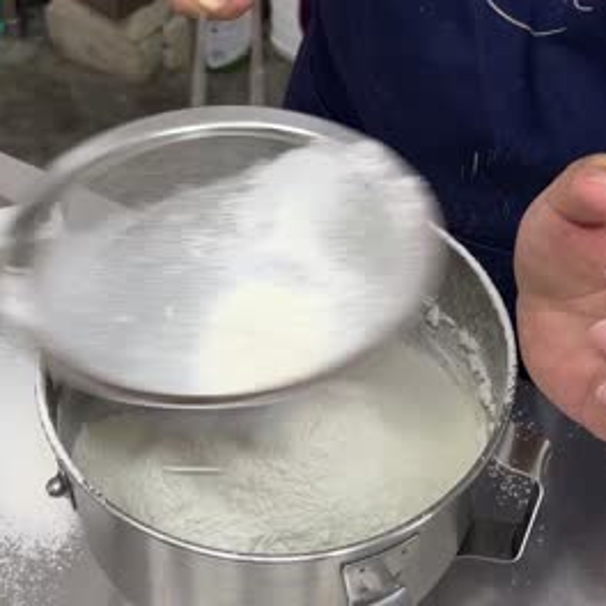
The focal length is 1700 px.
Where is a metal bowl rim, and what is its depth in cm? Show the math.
Pixel: (320, 554)
Opposite edges: (104, 508), (513, 402)
Size in pixels = √((513 - 104)² + (508 - 402)²) = 423 px
Physical size ≈ 19.5 cm
Depth = focal length × physical size / size in pixels = 1700 × 19.5 / 423 = 78.4 cm
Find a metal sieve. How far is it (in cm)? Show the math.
Pixel: (223, 255)
Opposite edges: (21, 283), (434, 219)
Size in pixels = √((434 - 21)² + (283 - 219)²) = 418 px
Physical size ≈ 21.5 cm
Depth = focal length × physical size / size in pixels = 1700 × 21.5 / 418 = 87.4 cm
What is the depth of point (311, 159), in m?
0.918
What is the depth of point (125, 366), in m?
0.823
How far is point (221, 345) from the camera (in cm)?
84.1
